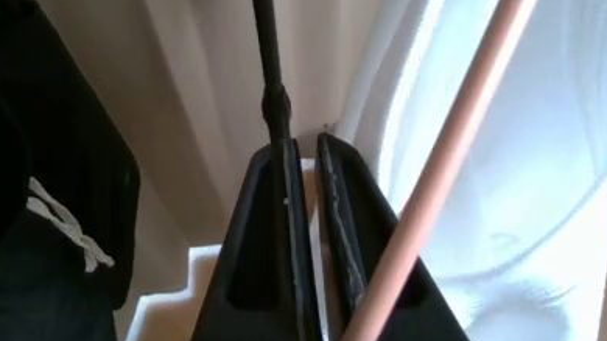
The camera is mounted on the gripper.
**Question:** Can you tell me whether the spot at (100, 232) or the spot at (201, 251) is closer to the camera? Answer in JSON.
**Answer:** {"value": "spot at (100, 232)"}

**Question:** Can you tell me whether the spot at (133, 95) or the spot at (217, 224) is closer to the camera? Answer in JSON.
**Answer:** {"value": "spot at (133, 95)"}

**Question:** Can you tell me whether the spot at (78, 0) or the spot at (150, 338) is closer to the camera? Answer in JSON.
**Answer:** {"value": "spot at (78, 0)"}

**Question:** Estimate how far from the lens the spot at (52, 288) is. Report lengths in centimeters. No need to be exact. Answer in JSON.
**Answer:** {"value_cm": 41}

